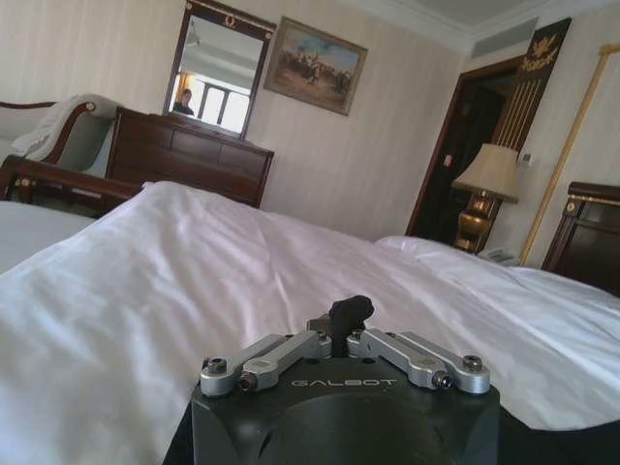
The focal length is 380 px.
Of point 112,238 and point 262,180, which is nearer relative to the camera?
point 112,238

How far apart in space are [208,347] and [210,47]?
326.6 cm

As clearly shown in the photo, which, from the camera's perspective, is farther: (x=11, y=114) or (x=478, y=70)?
(x=478, y=70)

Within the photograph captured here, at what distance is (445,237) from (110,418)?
3.83 m

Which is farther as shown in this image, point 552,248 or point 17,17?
point 17,17

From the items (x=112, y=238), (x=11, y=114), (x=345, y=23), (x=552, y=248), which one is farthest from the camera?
(x=345, y=23)

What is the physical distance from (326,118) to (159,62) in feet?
4.91

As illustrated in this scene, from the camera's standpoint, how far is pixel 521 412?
56.0 cm

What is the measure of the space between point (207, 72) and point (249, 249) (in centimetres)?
281.9

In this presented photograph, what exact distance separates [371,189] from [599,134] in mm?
1945

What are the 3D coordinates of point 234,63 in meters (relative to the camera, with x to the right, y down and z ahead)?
(-0.660, -1.474, 3.206)

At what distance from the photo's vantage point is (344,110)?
353.7 cm

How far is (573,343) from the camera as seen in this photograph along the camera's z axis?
2.865 feet

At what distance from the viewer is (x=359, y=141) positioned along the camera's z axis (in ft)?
11.97

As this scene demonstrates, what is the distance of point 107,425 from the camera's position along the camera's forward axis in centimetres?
28.5

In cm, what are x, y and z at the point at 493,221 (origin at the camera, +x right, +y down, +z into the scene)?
(131.3, -12.1, 277.2)

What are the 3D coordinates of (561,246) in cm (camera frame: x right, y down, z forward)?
(139.2, 4.8, 213.0)

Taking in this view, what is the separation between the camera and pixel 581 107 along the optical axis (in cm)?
228.1

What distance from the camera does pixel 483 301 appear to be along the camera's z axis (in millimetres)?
1128

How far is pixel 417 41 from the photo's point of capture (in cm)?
353.8

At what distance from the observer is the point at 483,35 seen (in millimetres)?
3465

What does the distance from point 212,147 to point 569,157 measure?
7.891 feet

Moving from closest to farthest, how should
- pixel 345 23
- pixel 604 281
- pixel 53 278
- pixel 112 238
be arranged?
pixel 53 278 → pixel 112 238 → pixel 604 281 → pixel 345 23
